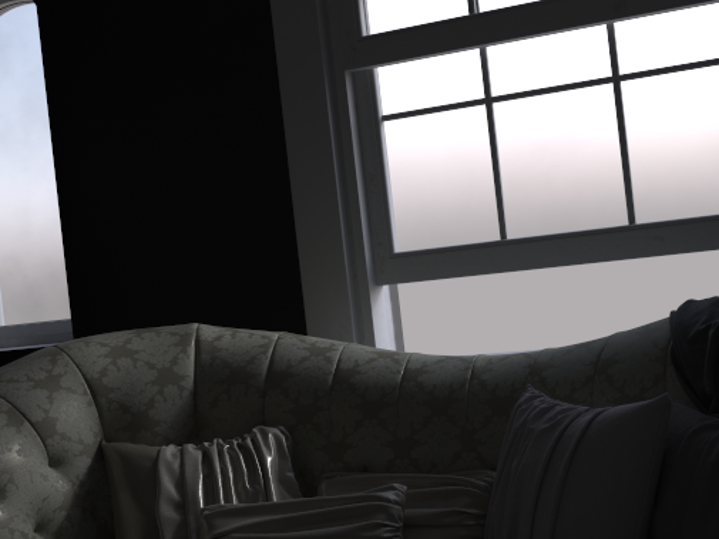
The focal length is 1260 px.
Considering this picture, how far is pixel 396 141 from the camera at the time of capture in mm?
4188

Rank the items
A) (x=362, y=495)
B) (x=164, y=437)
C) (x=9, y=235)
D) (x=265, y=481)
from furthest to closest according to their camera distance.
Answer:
(x=9, y=235) → (x=164, y=437) → (x=265, y=481) → (x=362, y=495)

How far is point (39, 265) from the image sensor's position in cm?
546

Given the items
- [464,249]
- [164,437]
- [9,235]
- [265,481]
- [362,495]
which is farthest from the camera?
[9,235]

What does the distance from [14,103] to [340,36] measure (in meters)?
1.91

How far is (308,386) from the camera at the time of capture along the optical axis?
3.64 meters

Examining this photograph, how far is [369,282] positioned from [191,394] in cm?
77

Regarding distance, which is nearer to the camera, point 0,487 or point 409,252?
point 0,487

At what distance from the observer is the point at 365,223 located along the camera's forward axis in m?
4.20

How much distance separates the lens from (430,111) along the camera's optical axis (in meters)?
4.11

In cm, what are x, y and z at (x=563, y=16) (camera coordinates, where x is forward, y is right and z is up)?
(380, 62, 77)

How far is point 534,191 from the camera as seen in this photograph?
396 centimetres

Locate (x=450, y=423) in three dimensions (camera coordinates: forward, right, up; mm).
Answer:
(3413, 247, -416)

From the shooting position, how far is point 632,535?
278 cm

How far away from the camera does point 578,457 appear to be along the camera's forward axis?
2849 mm

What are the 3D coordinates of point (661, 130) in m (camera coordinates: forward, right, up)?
(3.75, 0.91, 0.42)

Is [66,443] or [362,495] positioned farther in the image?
[66,443]

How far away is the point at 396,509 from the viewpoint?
10.3ft

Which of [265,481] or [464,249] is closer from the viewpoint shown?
[265,481]

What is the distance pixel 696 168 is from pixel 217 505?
169 centimetres

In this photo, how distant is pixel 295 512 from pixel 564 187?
138cm

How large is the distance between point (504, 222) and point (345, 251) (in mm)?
548

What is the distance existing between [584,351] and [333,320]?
1111mm
